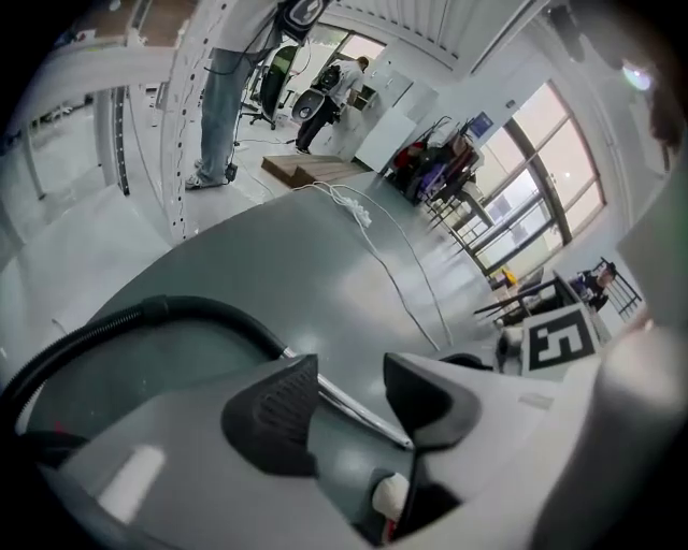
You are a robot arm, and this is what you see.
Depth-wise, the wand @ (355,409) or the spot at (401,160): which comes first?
wand @ (355,409)
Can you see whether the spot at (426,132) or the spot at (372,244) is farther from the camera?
spot at (426,132)
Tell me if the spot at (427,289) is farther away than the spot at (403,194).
No.
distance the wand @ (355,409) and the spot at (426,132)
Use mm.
3582
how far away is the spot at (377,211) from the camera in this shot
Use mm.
1144
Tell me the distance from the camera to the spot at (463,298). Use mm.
1237
